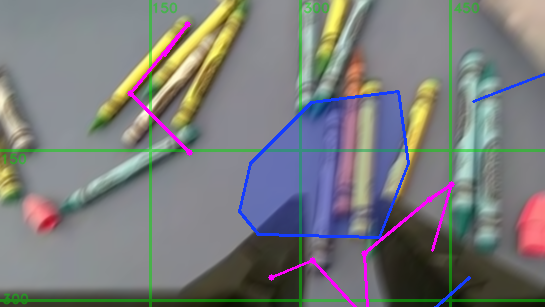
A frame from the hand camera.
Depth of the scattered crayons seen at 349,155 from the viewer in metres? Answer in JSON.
{"value_m": 0.188}
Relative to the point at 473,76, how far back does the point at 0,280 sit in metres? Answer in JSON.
{"value_m": 0.051}
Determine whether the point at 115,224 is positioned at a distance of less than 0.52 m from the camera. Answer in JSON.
{"value": true}
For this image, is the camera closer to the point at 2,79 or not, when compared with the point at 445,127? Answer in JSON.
{"value": false}
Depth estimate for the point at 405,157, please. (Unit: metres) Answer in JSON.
{"value_m": 0.179}
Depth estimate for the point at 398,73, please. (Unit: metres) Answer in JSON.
{"value_m": 0.202}
